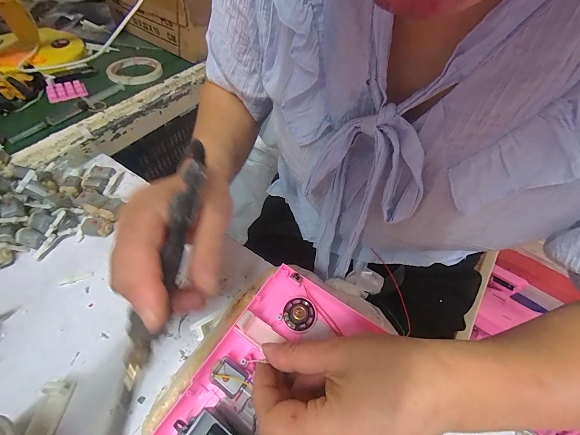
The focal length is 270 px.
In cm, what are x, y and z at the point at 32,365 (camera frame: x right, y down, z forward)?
(-22.9, 13.2, 23.8)

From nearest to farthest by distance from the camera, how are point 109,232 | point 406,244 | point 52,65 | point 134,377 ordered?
point 134,377
point 406,244
point 109,232
point 52,65

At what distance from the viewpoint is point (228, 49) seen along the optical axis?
0.29m

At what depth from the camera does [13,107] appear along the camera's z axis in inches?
17.69

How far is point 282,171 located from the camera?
438 mm

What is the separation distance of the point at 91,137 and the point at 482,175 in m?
0.50

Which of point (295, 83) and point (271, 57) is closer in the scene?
point (295, 83)

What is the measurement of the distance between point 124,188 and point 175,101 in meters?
0.23

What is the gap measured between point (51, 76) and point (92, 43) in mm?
156

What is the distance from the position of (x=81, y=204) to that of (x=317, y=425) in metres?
0.35

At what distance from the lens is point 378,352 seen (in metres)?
0.16

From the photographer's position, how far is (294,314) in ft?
0.78

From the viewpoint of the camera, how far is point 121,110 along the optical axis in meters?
0.44

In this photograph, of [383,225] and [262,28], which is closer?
[262,28]

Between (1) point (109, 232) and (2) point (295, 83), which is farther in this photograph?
(1) point (109, 232)

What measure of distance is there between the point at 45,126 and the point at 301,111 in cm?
43.3

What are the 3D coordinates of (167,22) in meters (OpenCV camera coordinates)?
(-0.252, -0.400, 0.549)

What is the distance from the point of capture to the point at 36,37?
1.769 feet

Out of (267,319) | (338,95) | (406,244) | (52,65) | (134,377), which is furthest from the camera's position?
(52,65)

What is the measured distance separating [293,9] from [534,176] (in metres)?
0.20

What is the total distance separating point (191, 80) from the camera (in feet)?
1.70

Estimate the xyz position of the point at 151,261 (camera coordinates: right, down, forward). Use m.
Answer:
(-0.073, 0.023, 0.142)

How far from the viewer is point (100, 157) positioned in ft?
1.30
